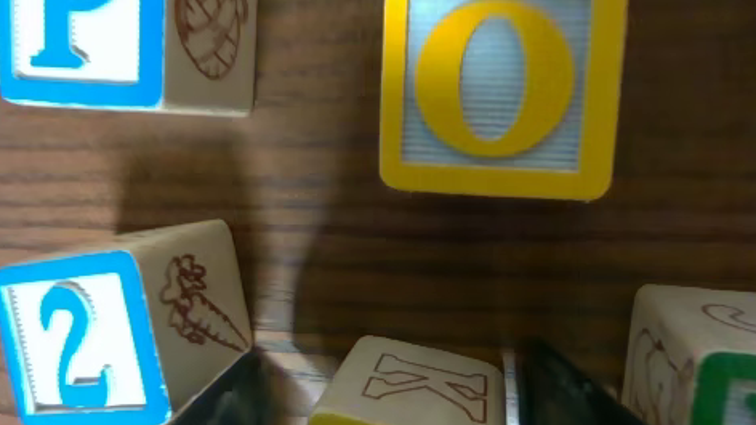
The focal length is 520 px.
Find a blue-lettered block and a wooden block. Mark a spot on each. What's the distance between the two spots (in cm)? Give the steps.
Blue-lettered block: at (120, 311), depth: about 8.2 cm
Wooden block: at (409, 422), depth: about 7.6 cm
Offset across the image: about 4.8 cm
Depth offset = 8.2 - 7.6 = 0.6 cm
Distance = sqrt(offset across the image^2 + depth offset^2) = sqrt(4.8^2 + 0.6^2) = 4.8 cm
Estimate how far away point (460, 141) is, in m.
0.07
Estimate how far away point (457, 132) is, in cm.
6.7
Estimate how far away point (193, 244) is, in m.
0.10
